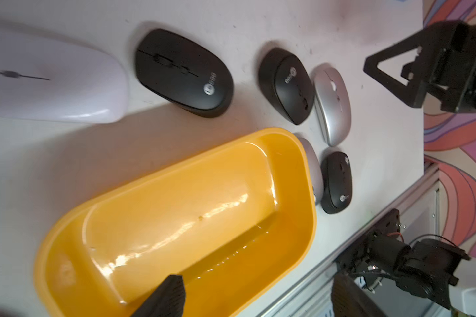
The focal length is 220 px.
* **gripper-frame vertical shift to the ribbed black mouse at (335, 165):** 7.2 cm down
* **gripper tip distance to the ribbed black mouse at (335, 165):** 28.6 cm
